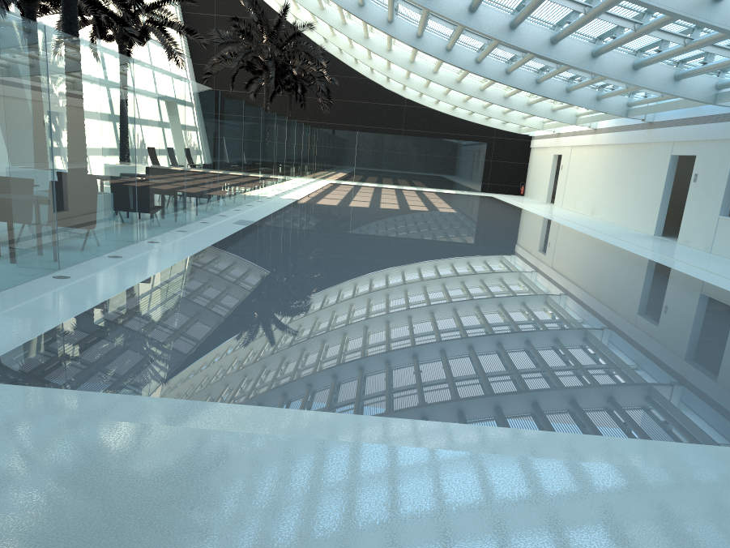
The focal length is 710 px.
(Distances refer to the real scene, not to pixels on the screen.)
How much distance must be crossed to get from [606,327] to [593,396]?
9.26 ft

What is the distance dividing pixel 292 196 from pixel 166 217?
12.7m

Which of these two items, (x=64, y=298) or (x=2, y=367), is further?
(x=64, y=298)

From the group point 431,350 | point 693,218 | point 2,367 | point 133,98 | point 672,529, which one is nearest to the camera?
point 672,529

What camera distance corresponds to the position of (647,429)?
4.88 metres

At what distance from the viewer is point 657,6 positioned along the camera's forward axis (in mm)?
10682

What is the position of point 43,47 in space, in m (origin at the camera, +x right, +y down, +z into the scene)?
(-3.48, -2.40, 8.16)

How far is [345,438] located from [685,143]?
18.7 meters

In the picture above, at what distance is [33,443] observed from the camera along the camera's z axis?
374cm

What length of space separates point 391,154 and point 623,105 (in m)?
18.8

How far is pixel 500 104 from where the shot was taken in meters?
28.7

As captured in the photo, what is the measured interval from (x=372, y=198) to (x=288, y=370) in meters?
23.4

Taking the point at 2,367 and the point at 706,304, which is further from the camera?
the point at 706,304

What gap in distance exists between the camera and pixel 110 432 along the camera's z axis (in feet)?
13.0

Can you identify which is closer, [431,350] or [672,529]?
[672,529]

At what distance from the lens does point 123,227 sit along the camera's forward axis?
10757 mm

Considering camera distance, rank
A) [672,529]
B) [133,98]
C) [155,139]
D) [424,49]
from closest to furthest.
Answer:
[672,529]
[133,98]
[155,139]
[424,49]

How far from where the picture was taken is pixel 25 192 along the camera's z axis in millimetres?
7768

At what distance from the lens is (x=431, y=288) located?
32.1 feet

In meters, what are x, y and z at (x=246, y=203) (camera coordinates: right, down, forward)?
(-3.32, -1.92, 20.47)

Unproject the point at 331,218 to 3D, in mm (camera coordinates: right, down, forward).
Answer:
(-858, -1391, 18757)

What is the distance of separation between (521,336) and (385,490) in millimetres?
4170

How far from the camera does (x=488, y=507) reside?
3410 millimetres
